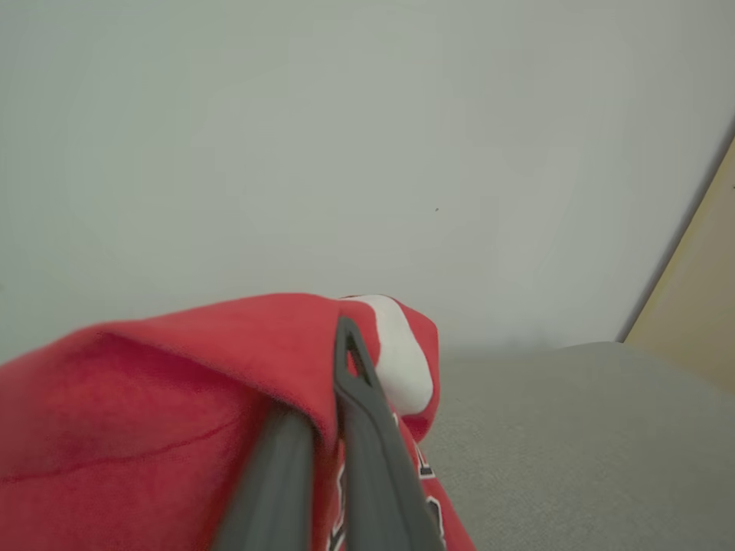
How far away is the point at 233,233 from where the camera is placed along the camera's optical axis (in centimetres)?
40.9

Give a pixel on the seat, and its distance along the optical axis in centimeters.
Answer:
(613,444), 42.3 centimeters

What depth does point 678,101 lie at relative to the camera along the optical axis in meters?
0.67

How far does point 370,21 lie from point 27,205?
14.53 inches

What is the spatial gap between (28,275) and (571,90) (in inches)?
27.09

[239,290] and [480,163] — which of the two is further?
[480,163]

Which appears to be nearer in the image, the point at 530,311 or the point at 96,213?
the point at 96,213

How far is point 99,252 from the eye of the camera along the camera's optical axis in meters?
0.35

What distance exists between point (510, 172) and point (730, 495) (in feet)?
1.48

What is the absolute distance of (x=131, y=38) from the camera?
11.98 inches

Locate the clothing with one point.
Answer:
[116,428]

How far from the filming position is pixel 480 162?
0.53m

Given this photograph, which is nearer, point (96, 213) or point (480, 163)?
point (96, 213)

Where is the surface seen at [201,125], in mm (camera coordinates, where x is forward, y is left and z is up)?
(355, 159, 143)

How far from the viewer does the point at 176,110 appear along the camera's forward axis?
1.118 feet

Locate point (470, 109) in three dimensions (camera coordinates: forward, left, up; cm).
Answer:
(48.4, -12.3, 20.2)

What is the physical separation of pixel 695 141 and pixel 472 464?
0.79 meters

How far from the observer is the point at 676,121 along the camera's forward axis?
690 mm

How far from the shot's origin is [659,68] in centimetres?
61.0
